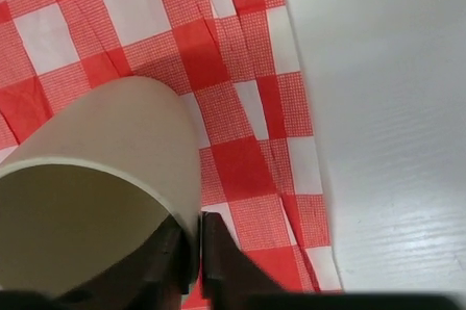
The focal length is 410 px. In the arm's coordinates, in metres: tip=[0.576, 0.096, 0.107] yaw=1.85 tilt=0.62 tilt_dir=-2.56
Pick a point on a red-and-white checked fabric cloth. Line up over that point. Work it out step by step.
Red-and-white checked fabric cloth: at (84, 4)
Spot straight below the gripper: (231, 164)
Offset right in the picture ≈ -0.076 m
Offset up in the picture ≈ 0.083 m
Picture right, in the arm's axes = (cos(yaw), sin(yaw)) = (cos(1.85), sin(1.85)) = (-0.276, 0.961)
Picture up, in the arm's axes = (-sin(yaw), cos(yaw)) = (-0.961, -0.276)
Move = offset right · picture right + offset up · picture up = -0.076 · (-0.276, 0.961) + 0.083 · (-0.961, -0.276) = (-0.059, -0.096) m
Goal = tip + move = (0.576, 0.096) + (-0.059, -0.096) = (0.517, 0.000) m
Distance to move = √((-0.059)² + (-0.096)²) = 0.113 m
Lined up already (within 0.02 m)? 0.113 ≥ 0.02, so no
